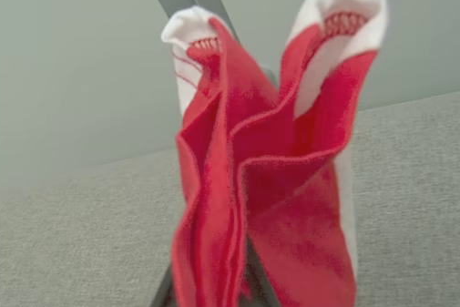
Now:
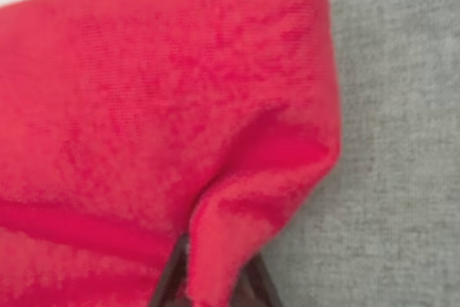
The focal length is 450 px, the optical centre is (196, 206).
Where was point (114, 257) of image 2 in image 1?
out of view
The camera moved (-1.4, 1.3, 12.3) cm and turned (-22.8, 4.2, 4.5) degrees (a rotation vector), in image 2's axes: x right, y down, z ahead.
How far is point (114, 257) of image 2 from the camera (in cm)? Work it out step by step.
Same point in image 1: out of view, so can't triangulate
Depth by eye ~ 10.5 cm
